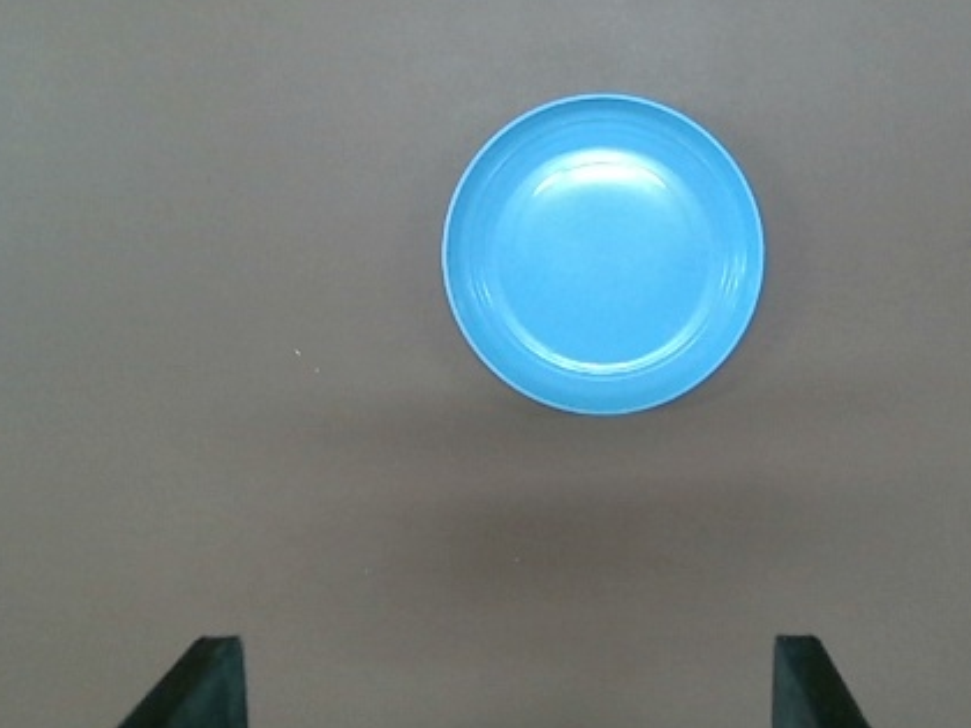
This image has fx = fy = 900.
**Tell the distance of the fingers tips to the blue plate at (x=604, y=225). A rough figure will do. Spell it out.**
Forty-two centimetres

